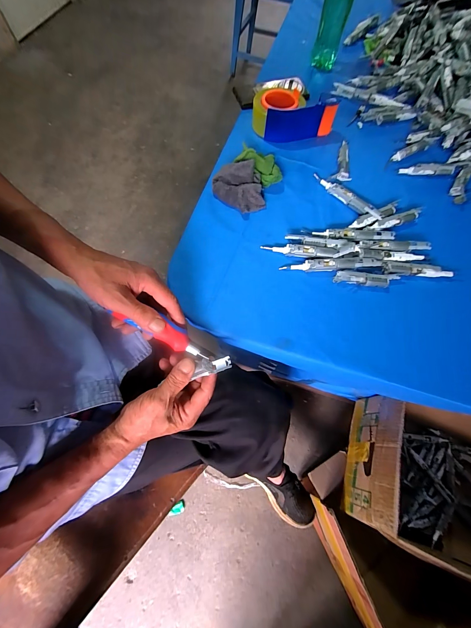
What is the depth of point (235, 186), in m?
0.44
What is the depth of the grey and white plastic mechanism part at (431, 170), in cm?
51.2
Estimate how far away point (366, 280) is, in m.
0.40
